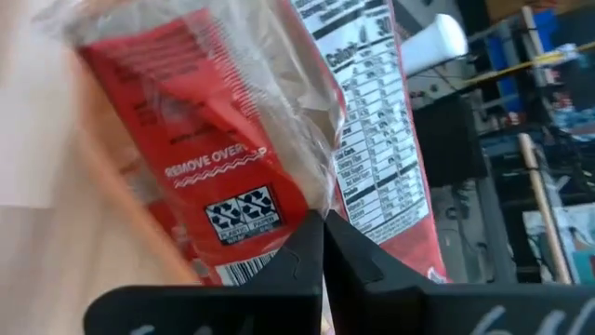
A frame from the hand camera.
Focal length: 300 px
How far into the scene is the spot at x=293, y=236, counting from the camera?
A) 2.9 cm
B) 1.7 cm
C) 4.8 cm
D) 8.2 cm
D)
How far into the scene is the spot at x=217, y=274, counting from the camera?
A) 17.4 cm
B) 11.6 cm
B)
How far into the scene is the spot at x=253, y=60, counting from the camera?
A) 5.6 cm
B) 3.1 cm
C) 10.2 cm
C)
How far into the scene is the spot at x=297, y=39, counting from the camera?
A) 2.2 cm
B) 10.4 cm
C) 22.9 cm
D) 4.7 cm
B)
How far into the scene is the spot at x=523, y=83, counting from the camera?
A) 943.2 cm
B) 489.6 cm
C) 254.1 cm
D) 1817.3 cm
C)
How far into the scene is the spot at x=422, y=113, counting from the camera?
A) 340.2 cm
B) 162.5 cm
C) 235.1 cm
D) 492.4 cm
C)
